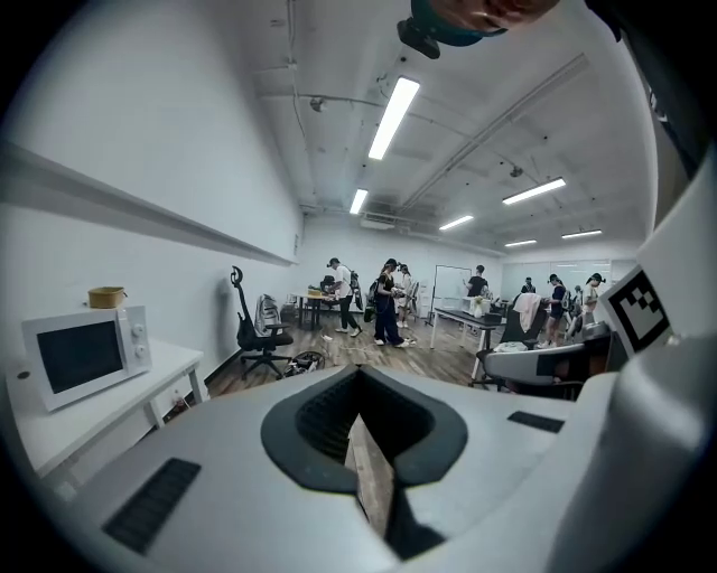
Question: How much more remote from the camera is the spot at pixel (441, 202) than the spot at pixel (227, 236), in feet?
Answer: roughly 9.3 ft

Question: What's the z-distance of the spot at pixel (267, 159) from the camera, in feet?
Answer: roughly 6.2 ft

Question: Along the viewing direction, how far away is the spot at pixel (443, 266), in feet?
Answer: roughly 13.8 ft

